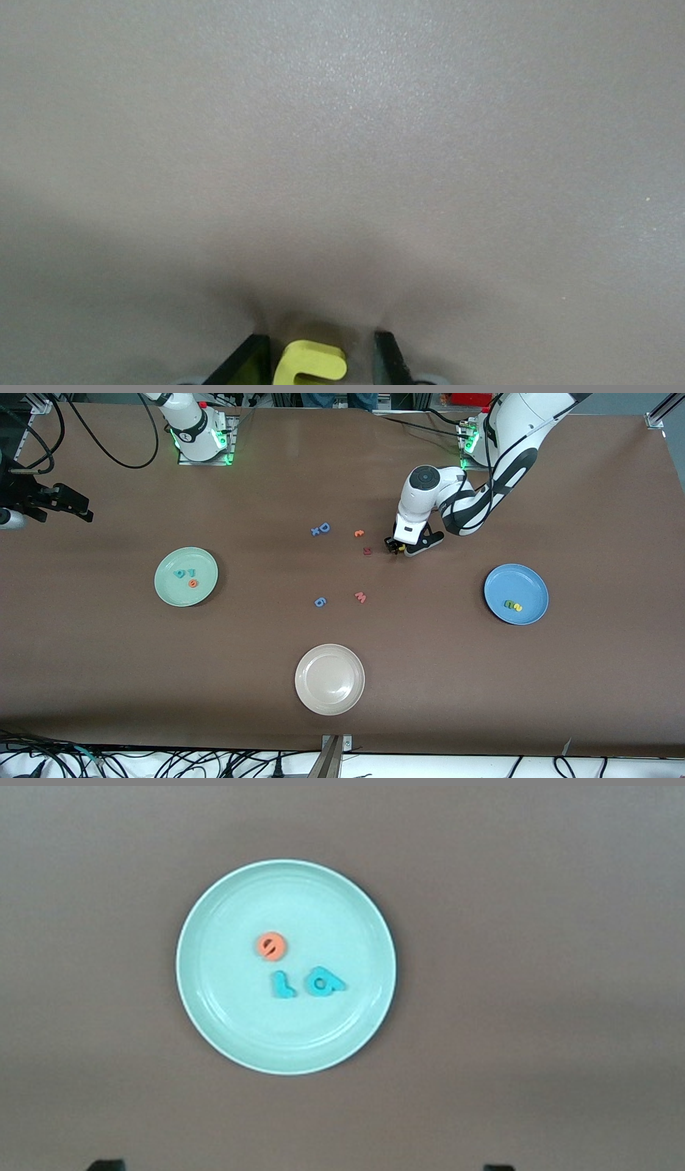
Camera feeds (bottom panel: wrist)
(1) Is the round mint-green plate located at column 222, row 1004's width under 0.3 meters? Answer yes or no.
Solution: Yes.
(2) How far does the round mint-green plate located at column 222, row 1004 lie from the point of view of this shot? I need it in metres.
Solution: About 0.569 meters.
